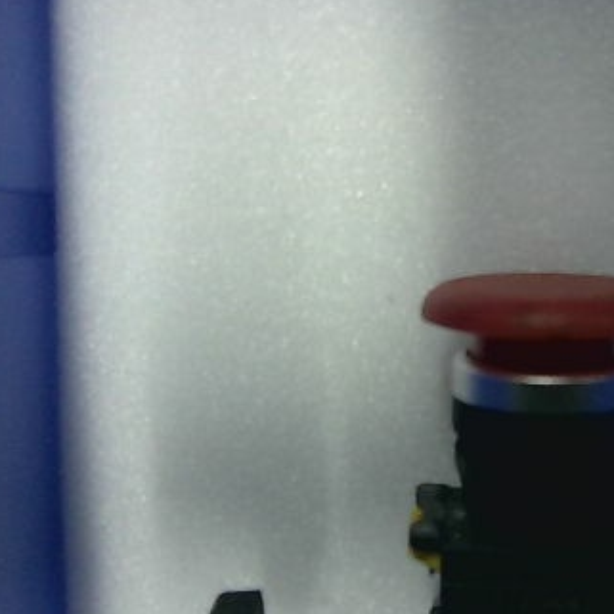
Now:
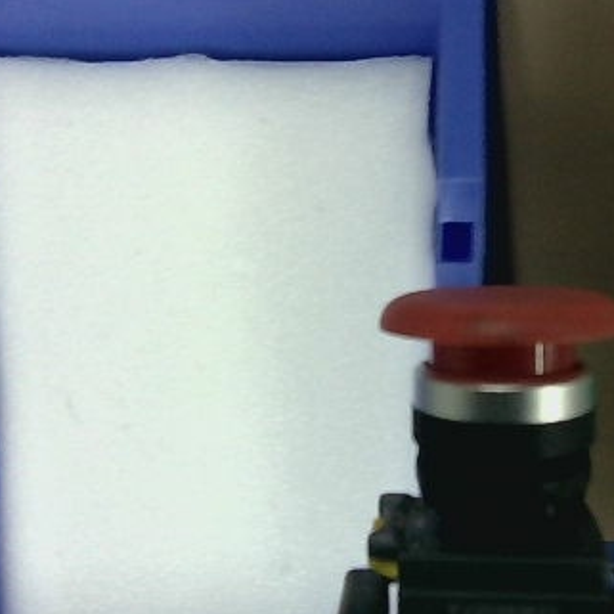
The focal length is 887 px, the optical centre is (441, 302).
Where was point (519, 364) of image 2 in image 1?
moved
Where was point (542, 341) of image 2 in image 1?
moved
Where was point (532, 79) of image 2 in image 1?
out of view
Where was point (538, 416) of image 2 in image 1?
moved
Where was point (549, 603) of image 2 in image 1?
on the gripper
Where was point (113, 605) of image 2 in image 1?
out of view
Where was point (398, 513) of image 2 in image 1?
on the gripper
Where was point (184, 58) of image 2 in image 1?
out of view
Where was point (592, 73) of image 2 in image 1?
out of view
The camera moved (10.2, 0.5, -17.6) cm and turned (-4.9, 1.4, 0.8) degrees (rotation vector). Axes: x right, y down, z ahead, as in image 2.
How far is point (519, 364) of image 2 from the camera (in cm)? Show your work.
Same point in image 1: it moved, so can't triangulate
Estimated depth ≈ 13.7 cm
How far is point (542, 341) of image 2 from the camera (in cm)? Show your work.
Same point in image 1: it moved, so can't triangulate
Estimated depth ≈ 13.4 cm
